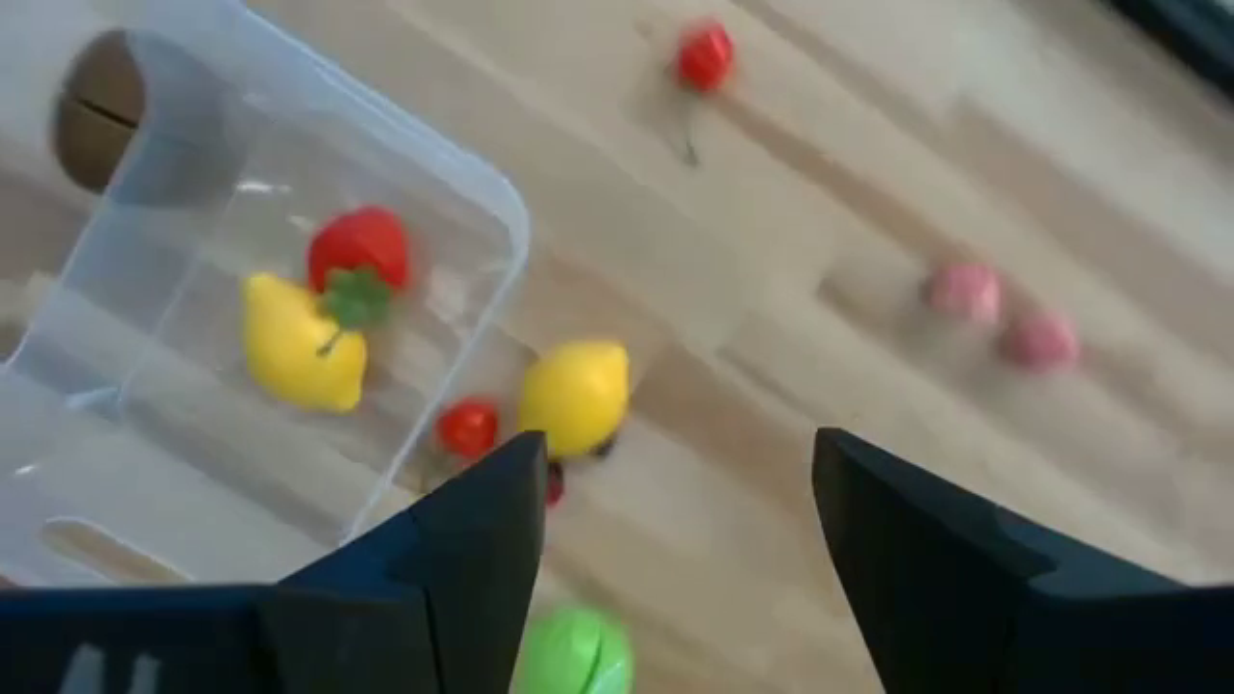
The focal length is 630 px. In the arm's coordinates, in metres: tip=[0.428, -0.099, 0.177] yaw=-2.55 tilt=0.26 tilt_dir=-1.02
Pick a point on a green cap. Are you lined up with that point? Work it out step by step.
Green cap: pixel (357, 299)
Going straight down, the gripper lands at: (646, 348)
Error right in the picture ≈ -0.122 m
Error up in the picture ≈ 0.023 m
Picture right, in the arm's axes = (cos(yaw), sin(yaw)) = (cos(-2.55), sin(-2.55)) = (-0.830, -0.558)
Picture up, in the arm's axes = (-sin(yaw), cos(yaw)) = (0.558, -0.830)
Move = error right × picture right + error up × picture up = -0.122 × (-0.830, -0.558) + 0.023 × (0.558, -0.830) = (0.114, 0.049) m
Goal = tip + move = (0.428, -0.099) + (0.114, 0.049) = (0.542, -0.050) m
Distance to move = √(0.114² + 0.049²) = 0.124 m
Lined up (within 0.02 m)? 0.124 ≥ 0.02, so no
